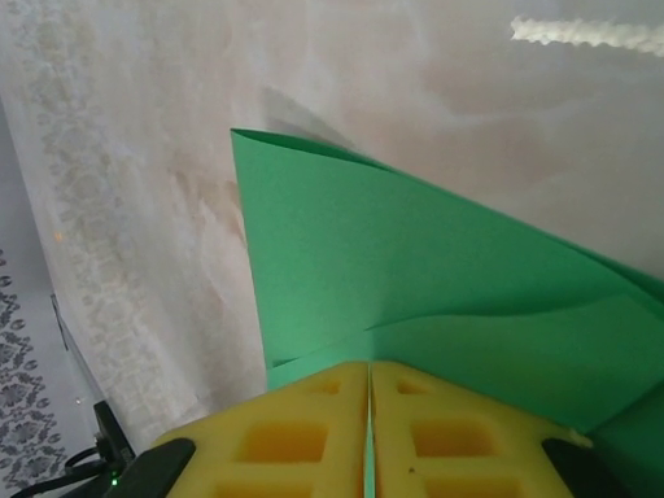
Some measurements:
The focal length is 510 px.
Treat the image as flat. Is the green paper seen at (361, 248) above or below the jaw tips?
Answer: above
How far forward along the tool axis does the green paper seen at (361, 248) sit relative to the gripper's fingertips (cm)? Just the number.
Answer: 0.7
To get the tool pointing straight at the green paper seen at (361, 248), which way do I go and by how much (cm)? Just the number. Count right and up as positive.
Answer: (-0.2, 2.5)
